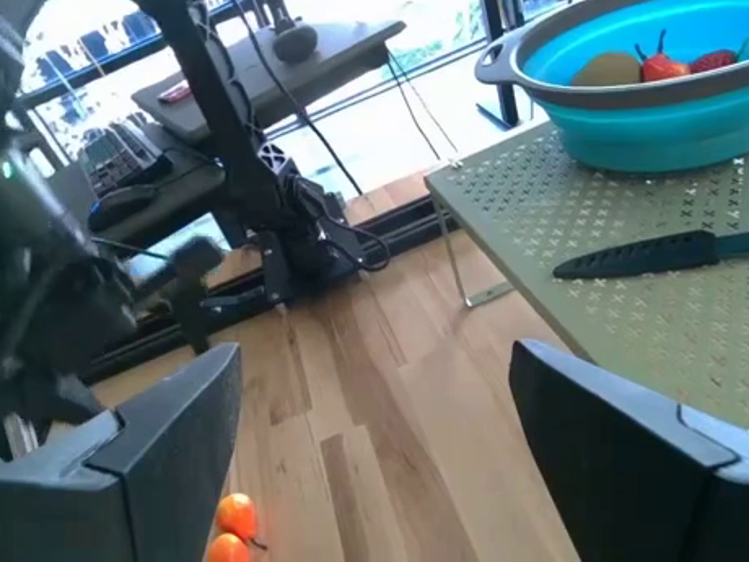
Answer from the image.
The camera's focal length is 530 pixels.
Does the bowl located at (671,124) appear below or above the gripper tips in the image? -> The bowl located at (671,124) appears above the gripper tips in the image.
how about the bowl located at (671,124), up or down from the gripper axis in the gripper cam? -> Up in the wrist-cam view.
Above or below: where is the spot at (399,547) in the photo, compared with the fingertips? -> In the photo, the spot at (399,547) is below the fingertips.
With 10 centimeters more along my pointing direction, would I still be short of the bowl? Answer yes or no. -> yes
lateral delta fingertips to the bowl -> 18.0 centimeters right.
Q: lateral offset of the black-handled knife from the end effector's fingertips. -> About 17.9 centimeters right.
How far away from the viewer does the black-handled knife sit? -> Maybe 27.8 centimeters.
